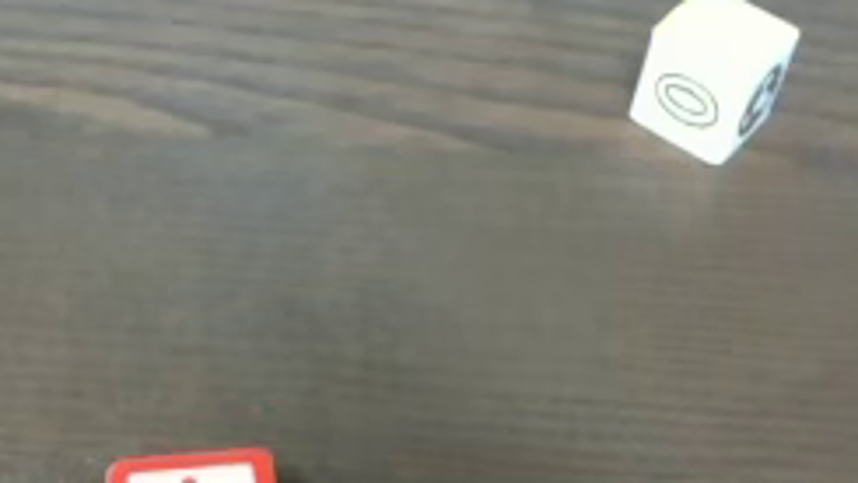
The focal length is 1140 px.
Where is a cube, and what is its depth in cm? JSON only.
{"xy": [719, 57], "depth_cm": 29.0}
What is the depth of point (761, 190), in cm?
30.5
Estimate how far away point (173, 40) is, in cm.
32.5
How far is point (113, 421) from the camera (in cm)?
24.5
